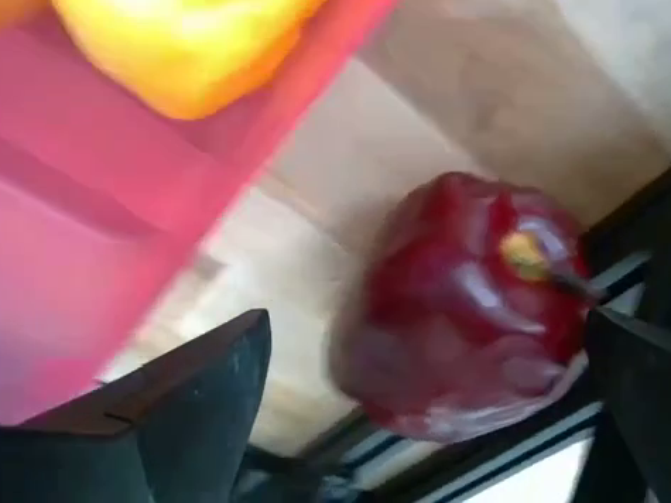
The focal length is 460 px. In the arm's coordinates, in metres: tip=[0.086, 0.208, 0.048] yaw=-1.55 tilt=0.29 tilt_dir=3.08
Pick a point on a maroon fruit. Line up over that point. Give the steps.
Maroon fruit: at (462, 308)
Where the gripper would land: (438, 320)
Gap right in the image ≈ 0.006 m
Gap up in the image ≈ 0.004 m
Image right, in the arm's axes = (cos(yaw), sin(yaw)) = (cos(-1.55), sin(-1.55)) = (0.021, -1.000)
Image up, in the arm's axes = (-sin(yaw), cos(yaw)) = (1.000, 0.021)
Move = gap right × image right + gap up × image up = 0.006 × (0.021, -1.000) + 0.004 × (1.000, 0.021) = (0.004, -0.006) m
Target = tip + move = (0.086, 0.208) + (0.004, -0.006) = (0.090, 0.202) m
Distance to move = √(0.004² + (-0.006)²) = 0.007 m
Already lined up (within 0.02 m)? 0.007 < 0.02, so yes
